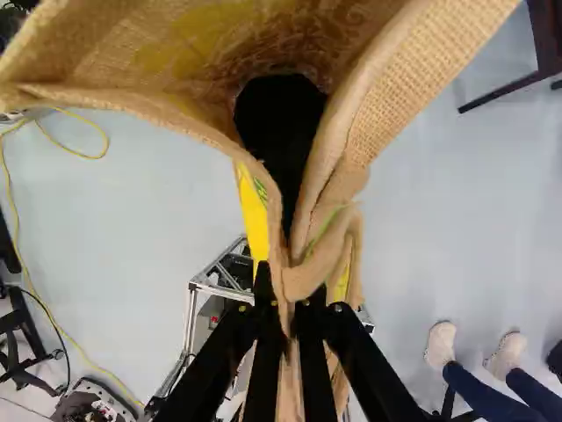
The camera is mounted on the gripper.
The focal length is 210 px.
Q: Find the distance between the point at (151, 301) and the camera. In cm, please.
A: 130.6 cm
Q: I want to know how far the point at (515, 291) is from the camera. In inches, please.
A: 42.8 in
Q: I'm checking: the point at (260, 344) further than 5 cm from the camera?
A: Yes
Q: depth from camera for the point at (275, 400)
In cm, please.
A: 8.3 cm
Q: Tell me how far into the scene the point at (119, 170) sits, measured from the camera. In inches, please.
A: 45.4 in
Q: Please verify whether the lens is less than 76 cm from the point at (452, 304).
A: No
